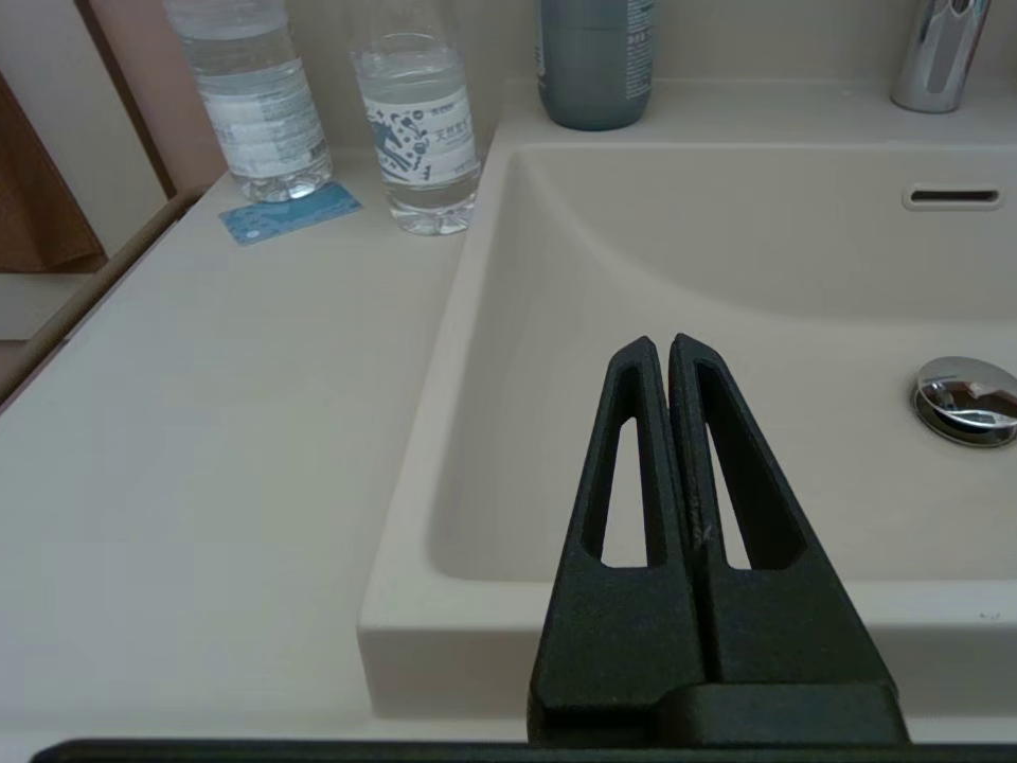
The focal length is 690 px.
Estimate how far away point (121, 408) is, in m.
0.329
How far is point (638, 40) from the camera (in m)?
0.408
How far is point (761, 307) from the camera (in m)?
0.473
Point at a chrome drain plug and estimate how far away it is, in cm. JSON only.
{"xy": [969, 401], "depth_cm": 40.8}
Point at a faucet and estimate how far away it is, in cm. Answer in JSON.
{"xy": [932, 86], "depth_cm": 45.2}
